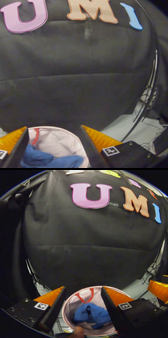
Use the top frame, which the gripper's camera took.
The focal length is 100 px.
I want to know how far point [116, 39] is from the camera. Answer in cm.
Depth: 54.0 cm.
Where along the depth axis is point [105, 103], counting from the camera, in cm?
Roughly 66.0 cm.
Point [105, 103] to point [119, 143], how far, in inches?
Estimated: 23.0 in.
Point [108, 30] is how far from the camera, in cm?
Approximately 50.4 cm.
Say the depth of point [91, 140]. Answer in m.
Approximately 0.100 m.
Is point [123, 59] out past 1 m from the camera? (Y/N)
N.
